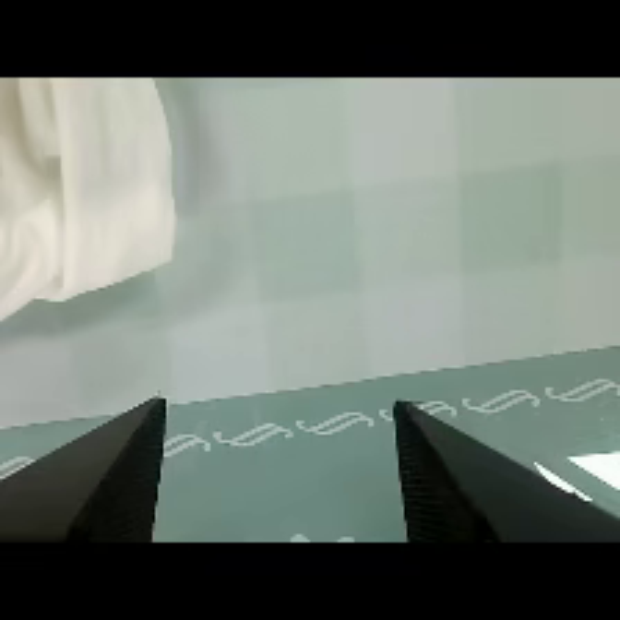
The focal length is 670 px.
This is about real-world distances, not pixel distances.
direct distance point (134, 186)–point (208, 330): 6.0 cm.
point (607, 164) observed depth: 24.2 cm.
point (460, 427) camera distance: 27.6 cm.
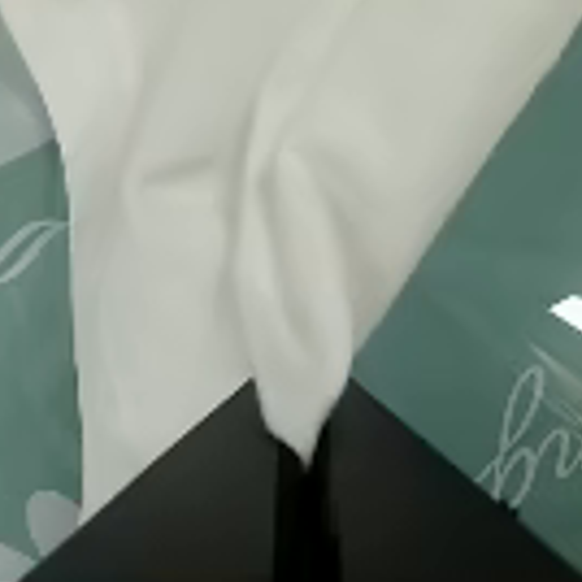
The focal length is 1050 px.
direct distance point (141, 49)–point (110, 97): 1.1 cm.
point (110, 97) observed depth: 19.5 cm.
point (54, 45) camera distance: 19.8 cm.
